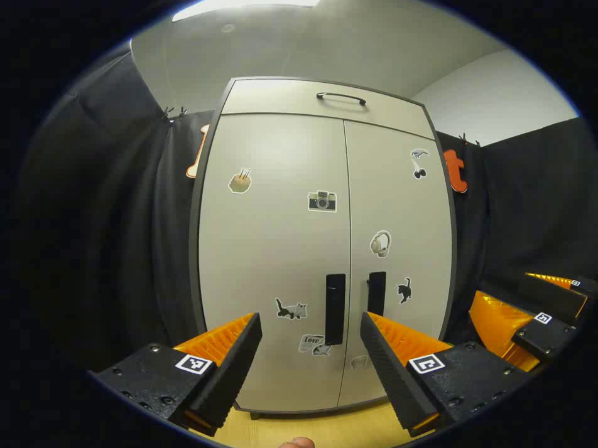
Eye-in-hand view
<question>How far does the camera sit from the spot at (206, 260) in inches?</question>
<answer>It's about 11.6 in away.</answer>
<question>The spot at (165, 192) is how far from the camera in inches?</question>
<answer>I'd estimate 28.3 in.</answer>
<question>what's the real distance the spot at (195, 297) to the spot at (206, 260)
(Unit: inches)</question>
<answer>Roughly 2.9 in in a straight line.</answer>
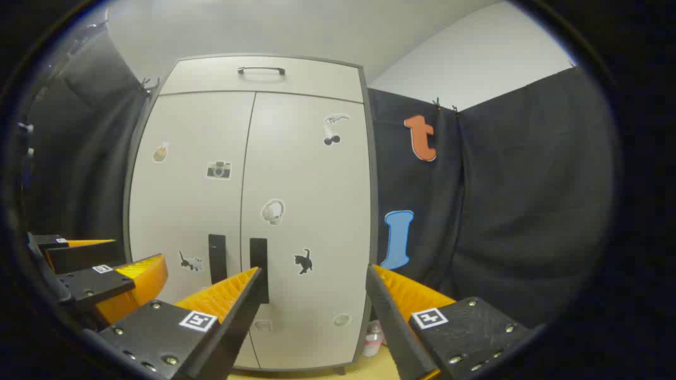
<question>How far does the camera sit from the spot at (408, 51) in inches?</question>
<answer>It's about 72.8 in away.</answer>
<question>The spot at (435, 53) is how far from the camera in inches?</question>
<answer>I'd estimate 58.5 in.</answer>
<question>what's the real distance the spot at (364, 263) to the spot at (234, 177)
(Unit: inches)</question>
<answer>Roughly 12.9 in in a straight line.</answer>
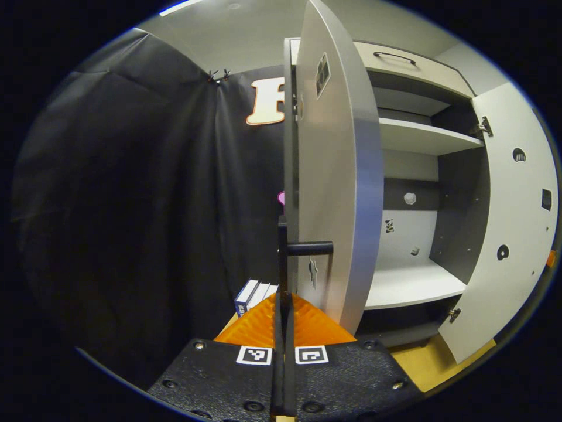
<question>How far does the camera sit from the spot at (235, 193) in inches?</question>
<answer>It's about 32.5 in away.</answer>
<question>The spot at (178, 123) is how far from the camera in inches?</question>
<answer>I'd estimate 22.1 in.</answer>
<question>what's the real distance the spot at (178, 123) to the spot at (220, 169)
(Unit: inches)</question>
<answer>Roughly 12.7 in in a straight line.</answer>
